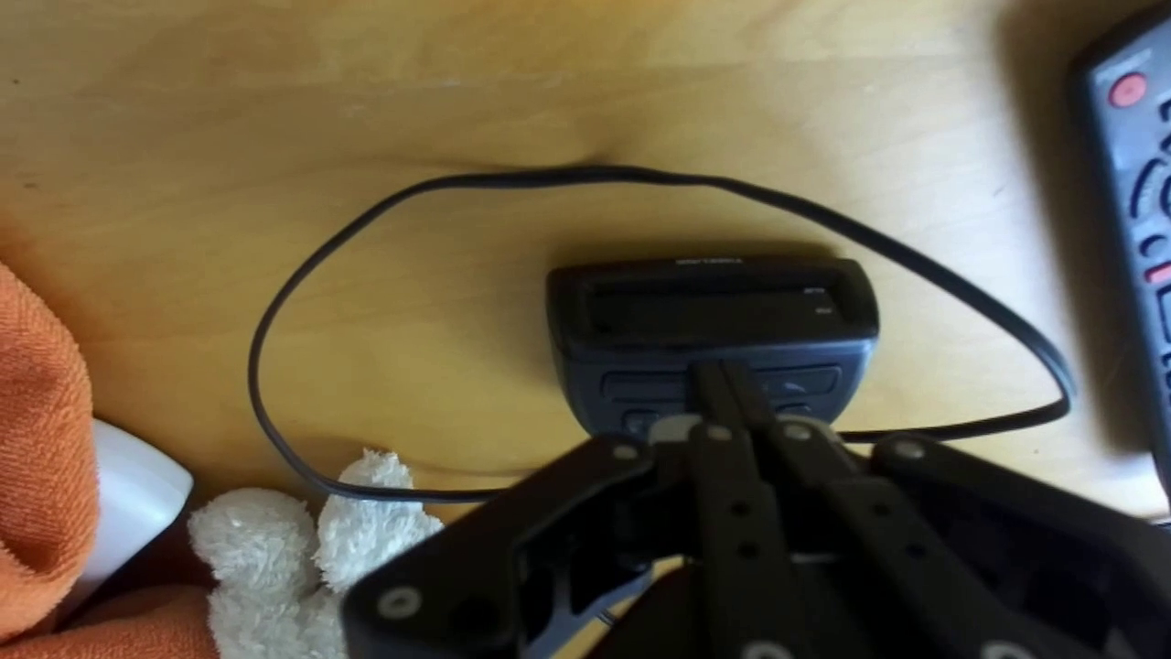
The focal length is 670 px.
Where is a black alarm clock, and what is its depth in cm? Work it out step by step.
Pixel: (714, 317)
Edges: (554, 353), (879, 330)
Span in the image = √((879 - 554)² + (353 - 330)²) = 326 px
Actual span ≈ 9.5 cm
Depth = focal length · actual span / span in the image = 670 · 9.5 / 326 = 19.5 cm
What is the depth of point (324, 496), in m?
0.26
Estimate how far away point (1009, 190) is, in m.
0.21
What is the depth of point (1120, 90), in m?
0.17
